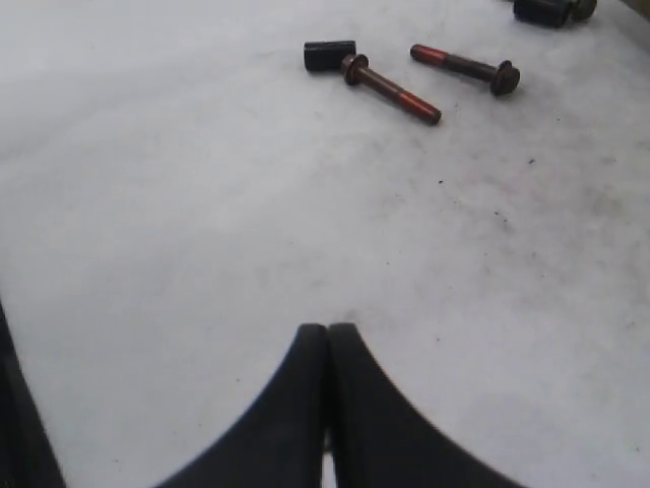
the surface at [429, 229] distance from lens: 24.6 cm
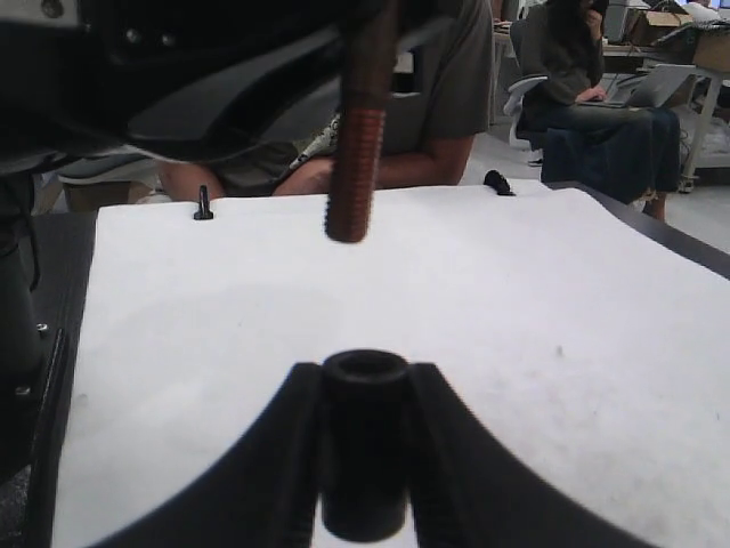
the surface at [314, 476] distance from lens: 9.9 cm
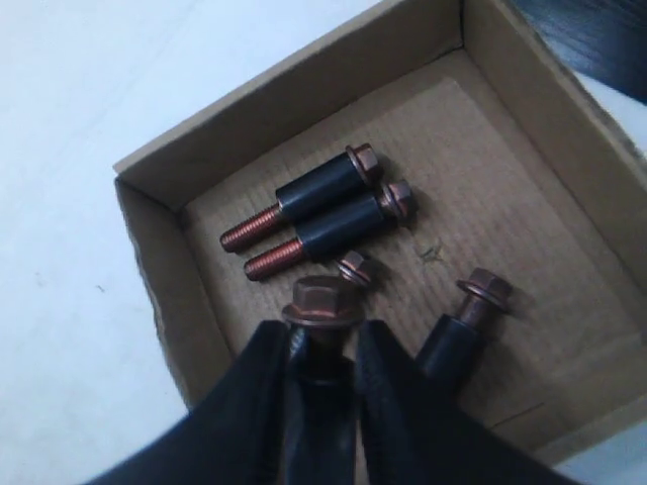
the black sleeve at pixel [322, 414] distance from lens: 10.3 cm
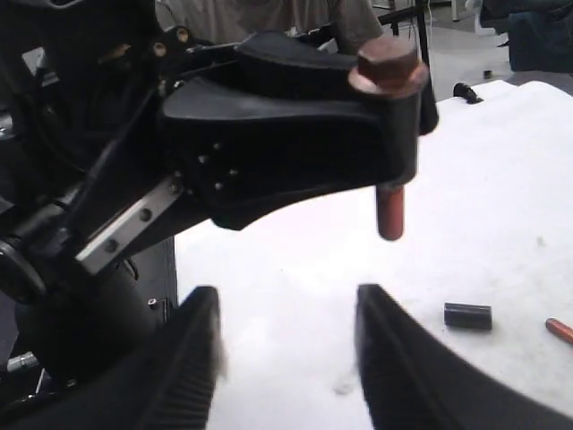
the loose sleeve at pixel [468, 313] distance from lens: 34.3 cm
